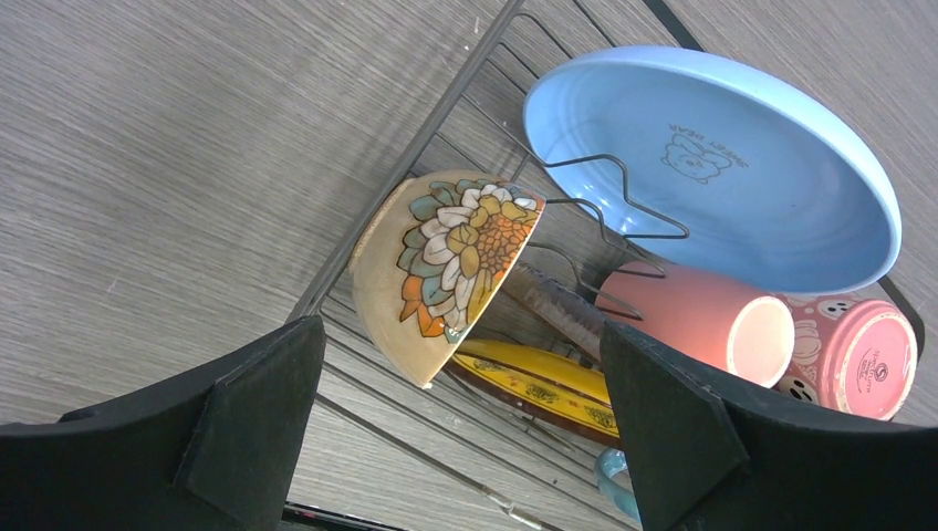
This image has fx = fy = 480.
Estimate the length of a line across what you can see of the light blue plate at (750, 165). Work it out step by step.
Actual span: about 17.8 cm
Opposite edges: (526, 102), (900, 227)
Span in the image = sqrt((900 - 526)^2 + (227 - 102)^2) = 394 px
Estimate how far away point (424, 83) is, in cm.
30.8
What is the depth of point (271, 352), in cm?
10.7
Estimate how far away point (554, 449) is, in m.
0.37
